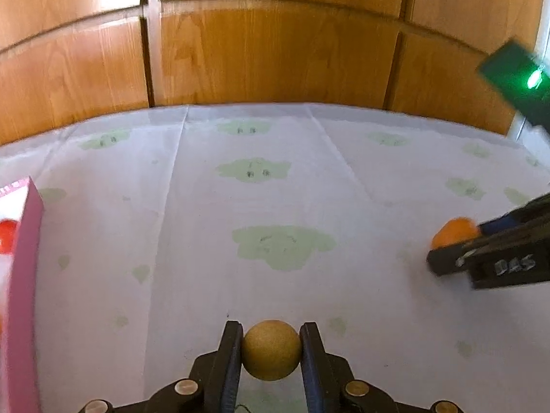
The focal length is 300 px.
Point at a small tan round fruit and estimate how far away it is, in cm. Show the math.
Pixel: (271, 350)
Edges: (272, 319), (272, 381)
Apparent size = 381 − 319 = 62 px
Real size ≈ 2.3 cm
Depth = focal length × real size / apparent size = 300 × 2.3 / 62 = 11.1 cm
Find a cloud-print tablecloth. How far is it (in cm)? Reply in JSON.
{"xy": [271, 185], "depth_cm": 24.6}
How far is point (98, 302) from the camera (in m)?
0.151
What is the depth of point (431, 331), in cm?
15.4
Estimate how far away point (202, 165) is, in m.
0.260
